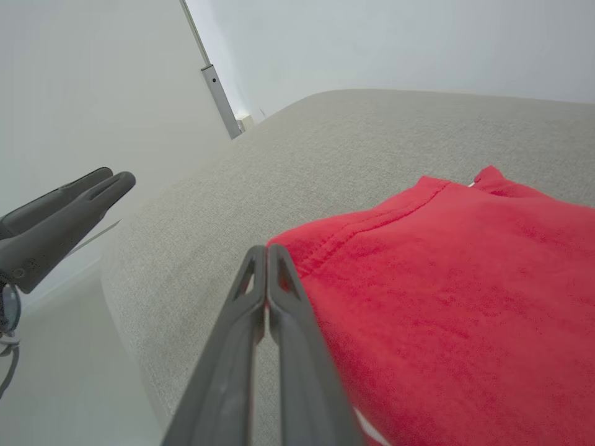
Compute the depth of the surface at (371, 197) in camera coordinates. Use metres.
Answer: 0.262m
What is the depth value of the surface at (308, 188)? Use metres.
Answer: 0.302m
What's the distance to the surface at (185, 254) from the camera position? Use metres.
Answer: 0.296m
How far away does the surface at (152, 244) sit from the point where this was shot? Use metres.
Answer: 0.334m
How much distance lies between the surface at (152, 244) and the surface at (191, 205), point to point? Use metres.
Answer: 0.067m
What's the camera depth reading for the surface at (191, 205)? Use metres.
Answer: 0.367m
